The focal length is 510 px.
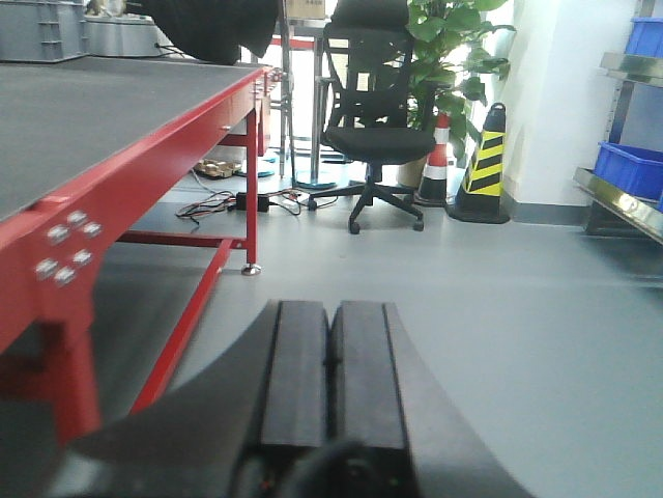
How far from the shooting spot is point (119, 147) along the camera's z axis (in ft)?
2.545

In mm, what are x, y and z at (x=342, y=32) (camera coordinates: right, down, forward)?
(113, -1007, 2696)

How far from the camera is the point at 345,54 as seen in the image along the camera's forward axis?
9.456 feet

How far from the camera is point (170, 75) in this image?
1659mm

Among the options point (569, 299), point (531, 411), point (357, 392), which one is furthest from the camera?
point (569, 299)

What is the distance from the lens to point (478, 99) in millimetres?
2809

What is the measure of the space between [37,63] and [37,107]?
93.8 cm

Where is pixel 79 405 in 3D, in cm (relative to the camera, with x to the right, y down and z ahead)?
(-28.3, 21.1, 60.3)

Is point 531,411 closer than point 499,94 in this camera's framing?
Yes

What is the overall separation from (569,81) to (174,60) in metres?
1.857

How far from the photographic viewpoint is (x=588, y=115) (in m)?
2.553

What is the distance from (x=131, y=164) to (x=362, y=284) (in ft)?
4.658

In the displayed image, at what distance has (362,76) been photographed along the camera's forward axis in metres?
2.927

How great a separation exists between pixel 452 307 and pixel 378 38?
1.554 m

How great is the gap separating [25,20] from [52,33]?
0.088 metres

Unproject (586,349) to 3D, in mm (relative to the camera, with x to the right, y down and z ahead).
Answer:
(876, 409, 1700)

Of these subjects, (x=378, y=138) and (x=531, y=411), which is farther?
(x=378, y=138)

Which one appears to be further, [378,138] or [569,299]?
[378,138]

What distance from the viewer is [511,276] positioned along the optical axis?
7.107ft

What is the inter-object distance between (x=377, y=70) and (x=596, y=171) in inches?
49.24

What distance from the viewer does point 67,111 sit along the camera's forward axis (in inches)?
37.34

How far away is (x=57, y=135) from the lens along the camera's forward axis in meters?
0.801

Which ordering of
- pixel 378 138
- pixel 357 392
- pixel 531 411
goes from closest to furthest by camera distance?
pixel 357 392 < pixel 531 411 < pixel 378 138
